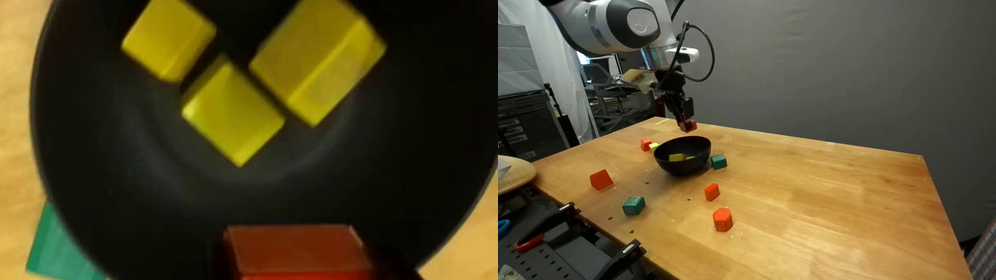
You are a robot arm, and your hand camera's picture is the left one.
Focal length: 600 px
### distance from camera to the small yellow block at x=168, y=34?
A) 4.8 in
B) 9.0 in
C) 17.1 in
B) 9.0 in

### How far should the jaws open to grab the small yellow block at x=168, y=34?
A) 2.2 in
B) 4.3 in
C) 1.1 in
C) 1.1 in

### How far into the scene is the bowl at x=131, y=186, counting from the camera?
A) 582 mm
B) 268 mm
B) 268 mm

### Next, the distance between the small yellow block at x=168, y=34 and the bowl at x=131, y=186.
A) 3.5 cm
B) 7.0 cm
B) 7.0 cm

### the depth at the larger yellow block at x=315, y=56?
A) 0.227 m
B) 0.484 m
A) 0.227 m

